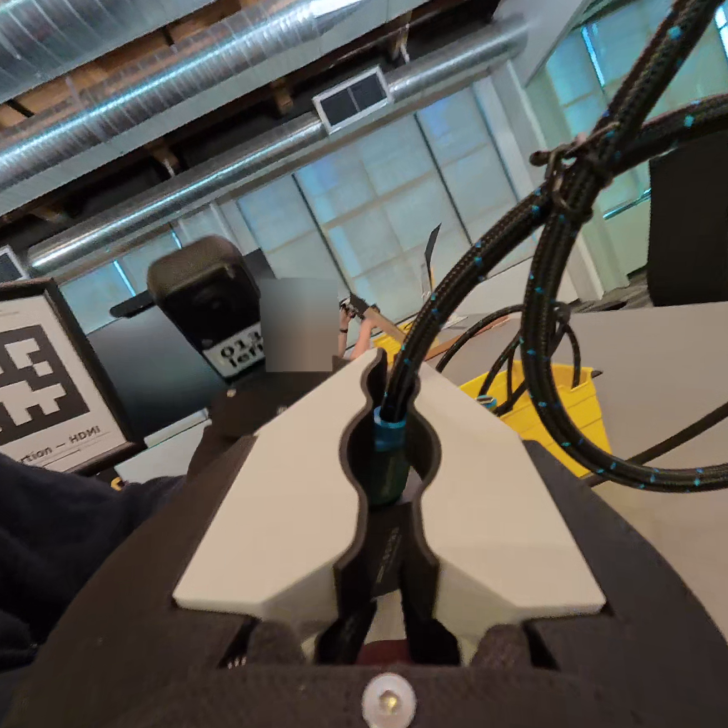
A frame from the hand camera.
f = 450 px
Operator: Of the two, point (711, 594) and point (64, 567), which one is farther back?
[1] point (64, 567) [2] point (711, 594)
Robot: 1
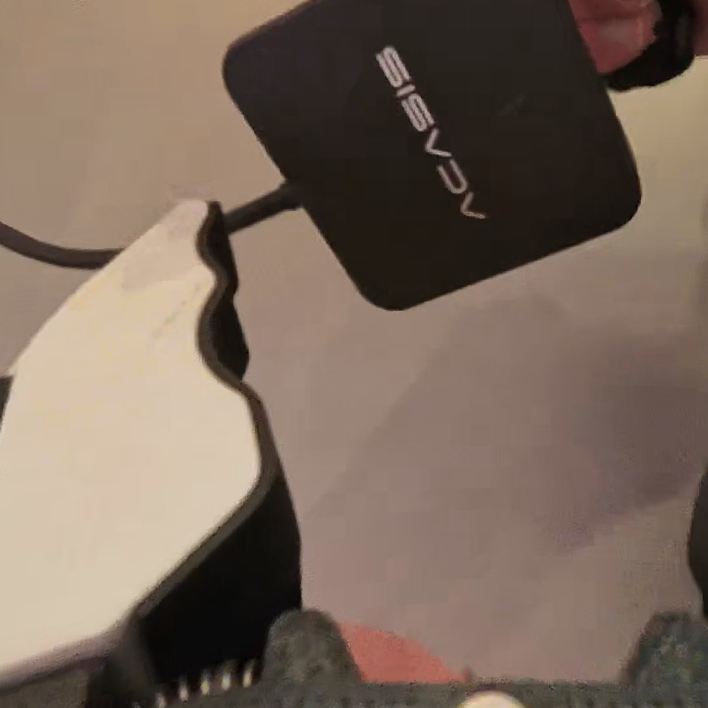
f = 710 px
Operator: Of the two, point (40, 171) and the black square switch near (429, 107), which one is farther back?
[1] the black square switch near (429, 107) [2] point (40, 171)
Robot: 2
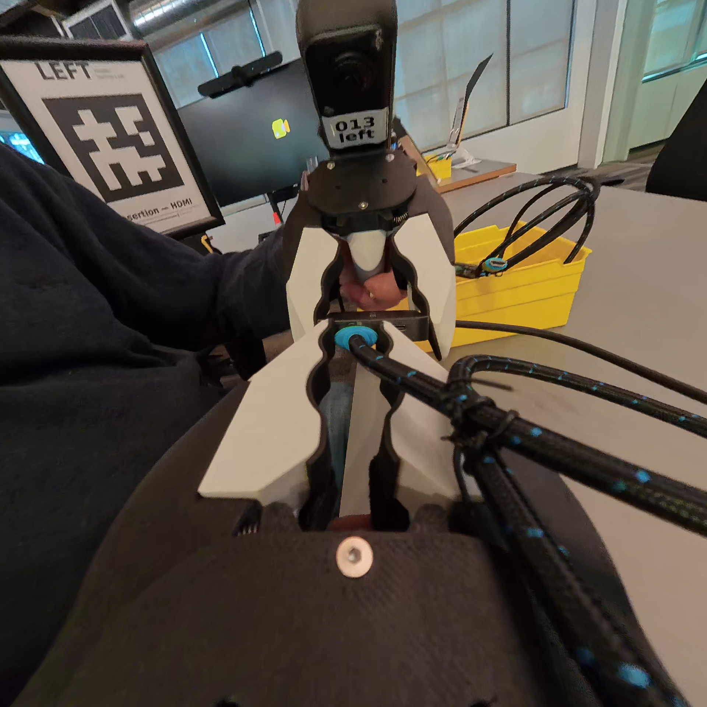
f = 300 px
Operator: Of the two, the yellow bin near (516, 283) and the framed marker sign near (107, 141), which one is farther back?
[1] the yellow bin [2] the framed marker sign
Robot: 2
